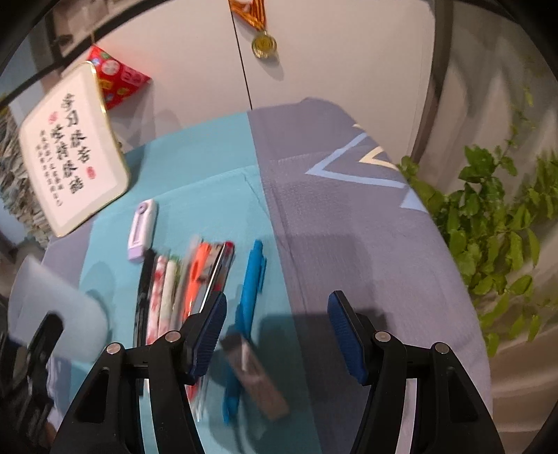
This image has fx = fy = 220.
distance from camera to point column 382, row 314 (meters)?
I'd say 0.134 m.

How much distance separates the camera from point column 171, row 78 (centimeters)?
That's 37.0 cm.

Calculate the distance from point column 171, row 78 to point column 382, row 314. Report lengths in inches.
Best guess: 23.9 in.

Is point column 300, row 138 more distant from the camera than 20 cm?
Yep.

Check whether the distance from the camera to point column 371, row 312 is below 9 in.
Yep.

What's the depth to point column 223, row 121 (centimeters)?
It's roughly 32.7 cm from the lens.

